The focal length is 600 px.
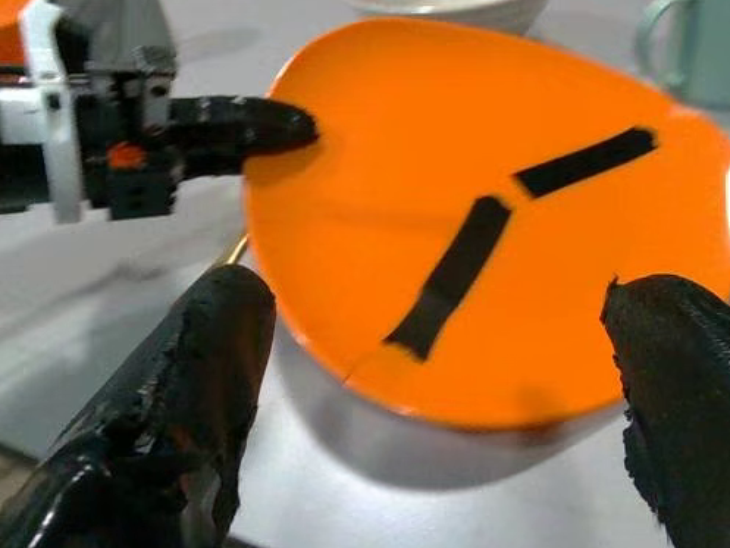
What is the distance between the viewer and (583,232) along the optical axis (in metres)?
0.27

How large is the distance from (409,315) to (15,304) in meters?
0.22

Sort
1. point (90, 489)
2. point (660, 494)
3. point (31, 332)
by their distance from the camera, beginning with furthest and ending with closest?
1. point (31, 332)
2. point (660, 494)
3. point (90, 489)

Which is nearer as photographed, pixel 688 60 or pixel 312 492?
pixel 312 492

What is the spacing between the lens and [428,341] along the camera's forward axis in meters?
0.23

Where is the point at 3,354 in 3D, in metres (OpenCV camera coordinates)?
(-0.175, 0.039, 0.302)

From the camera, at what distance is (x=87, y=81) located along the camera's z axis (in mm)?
236

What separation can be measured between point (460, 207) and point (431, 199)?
1.5 cm

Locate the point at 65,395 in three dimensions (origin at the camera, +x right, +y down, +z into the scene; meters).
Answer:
(-0.132, 0.054, 0.274)

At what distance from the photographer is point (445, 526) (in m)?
0.20

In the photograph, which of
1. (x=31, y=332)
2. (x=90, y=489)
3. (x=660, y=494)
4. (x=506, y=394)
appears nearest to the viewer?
(x=90, y=489)

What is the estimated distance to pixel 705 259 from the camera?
0.24m

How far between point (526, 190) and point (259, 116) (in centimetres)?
13.0

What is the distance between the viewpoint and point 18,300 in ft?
1.09

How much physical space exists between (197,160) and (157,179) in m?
0.02

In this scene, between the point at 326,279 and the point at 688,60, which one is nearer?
the point at 326,279

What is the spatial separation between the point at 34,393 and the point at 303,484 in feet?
0.46

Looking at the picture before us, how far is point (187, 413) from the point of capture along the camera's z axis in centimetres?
6.9

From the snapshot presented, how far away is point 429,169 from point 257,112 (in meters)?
0.09

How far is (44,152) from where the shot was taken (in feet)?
0.75

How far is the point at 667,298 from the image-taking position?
82 millimetres

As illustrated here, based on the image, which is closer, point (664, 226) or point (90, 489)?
point (90, 489)

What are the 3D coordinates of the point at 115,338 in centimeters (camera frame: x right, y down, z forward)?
(-11.9, 3.1, 29.3)
